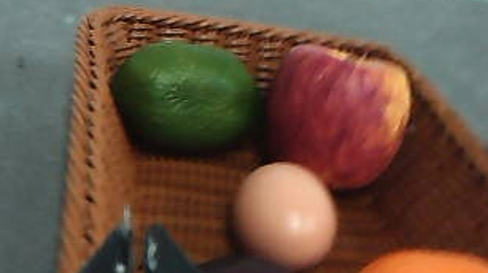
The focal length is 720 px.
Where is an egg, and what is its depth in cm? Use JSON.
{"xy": [285, 208], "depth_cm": 30.3}
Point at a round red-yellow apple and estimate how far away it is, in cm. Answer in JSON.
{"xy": [337, 102], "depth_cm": 35.1}
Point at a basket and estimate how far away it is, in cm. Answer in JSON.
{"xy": [444, 196], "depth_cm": 34.4}
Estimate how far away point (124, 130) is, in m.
0.38
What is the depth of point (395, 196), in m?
0.37
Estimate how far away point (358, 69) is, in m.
0.36
